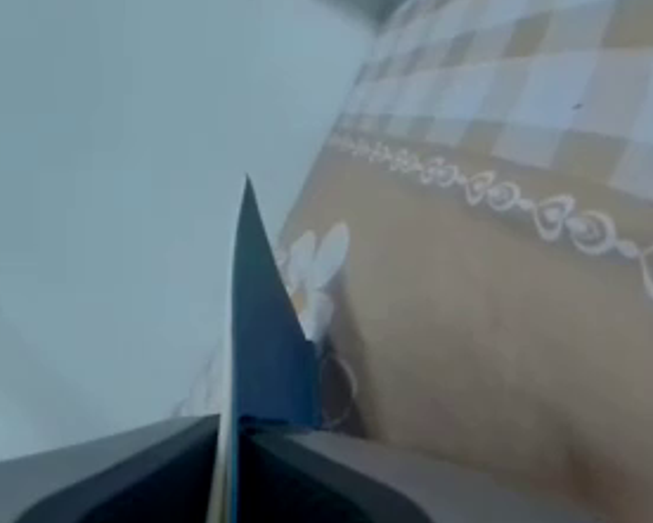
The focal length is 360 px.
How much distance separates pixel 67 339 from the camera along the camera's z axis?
19.03 inches

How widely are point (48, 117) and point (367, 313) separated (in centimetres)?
46.4

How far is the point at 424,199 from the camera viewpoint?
21.2cm

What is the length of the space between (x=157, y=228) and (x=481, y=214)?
414 mm

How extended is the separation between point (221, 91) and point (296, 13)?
0.139m

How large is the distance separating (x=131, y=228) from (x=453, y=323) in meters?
0.434

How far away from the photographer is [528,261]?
135mm

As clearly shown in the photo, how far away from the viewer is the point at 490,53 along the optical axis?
0.195 m

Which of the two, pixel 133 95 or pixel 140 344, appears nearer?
pixel 133 95

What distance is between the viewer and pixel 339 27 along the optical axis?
15.95 inches

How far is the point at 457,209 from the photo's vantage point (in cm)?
18.3

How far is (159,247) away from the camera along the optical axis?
0.459 m

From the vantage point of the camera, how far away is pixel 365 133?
0.335m

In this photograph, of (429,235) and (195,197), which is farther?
(195,197)

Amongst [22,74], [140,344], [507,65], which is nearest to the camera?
[507,65]

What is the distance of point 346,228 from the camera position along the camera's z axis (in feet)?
0.979

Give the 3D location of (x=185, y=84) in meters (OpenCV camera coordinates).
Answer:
(-0.167, -0.224, 0.385)

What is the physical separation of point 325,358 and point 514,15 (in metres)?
0.246

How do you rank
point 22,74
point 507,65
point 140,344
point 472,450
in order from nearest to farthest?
point 472,450 < point 507,65 < point 22,74 < point 140,344

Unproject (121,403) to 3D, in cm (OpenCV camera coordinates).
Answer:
(-36.0, 27.0, 55.5)

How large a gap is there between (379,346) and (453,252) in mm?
63

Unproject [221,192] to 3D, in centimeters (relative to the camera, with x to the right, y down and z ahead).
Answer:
(-13.8, -9.2, 45.1)
